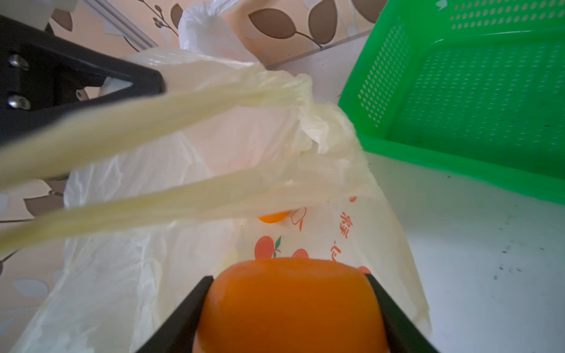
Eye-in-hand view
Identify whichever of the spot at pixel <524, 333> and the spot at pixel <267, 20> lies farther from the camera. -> The spot at pixel <267, 20>
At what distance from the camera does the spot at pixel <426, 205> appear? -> 25.9 centimetres
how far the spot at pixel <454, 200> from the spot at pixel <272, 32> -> 50.0 centimetres
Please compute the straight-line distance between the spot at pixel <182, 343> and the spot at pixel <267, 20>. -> 57.1 centimetres
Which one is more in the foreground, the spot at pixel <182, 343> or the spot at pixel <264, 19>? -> The spot at pixel <182, 343>
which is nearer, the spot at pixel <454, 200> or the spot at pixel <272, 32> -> The spot at pixel <454, 200>
